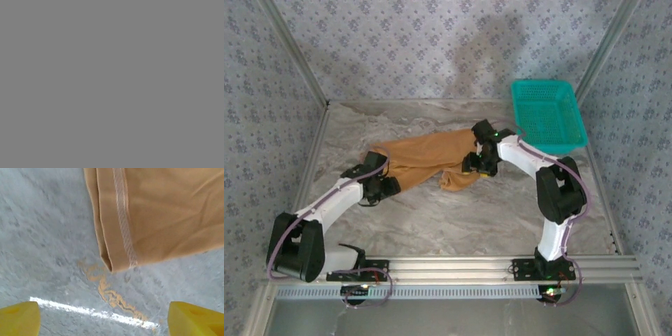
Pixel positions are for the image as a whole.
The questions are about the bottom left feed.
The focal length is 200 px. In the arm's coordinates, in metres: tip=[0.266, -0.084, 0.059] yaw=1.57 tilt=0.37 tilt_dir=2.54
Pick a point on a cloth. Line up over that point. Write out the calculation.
Cloth: pixel (175, 190)
Going straight down, the gripper lands at: (89, 279)
Offset right in the picture ≈ 0.061 m
Offset up in the picture ≈ 0.059 m
Picture right, in the arm's axes = (cos(yaw), sin(yaw)) = (cos(1.57), sin(1.57)) = (0.001, 1.000)
Picture up, in the arm's axes = (-sin(yaw), cos(yaw)) = (-1.000, 0.001)
Move = offset right × picture right + offset up × picture up = 0.061 × (0.001, 1.000) + 0.059 × (-1.000, 0.001) = (-0.059, 0.061) m
Goal = tip + move = (0.266, -0.084) + (-0.059, 0.061) = (0.207, -0.023) m
Distance to move = √((-0.059)² + 0.061²) = 0.085 m
Already lined up (within 0.02 m)? 0.085 ≥ 0.02, so no
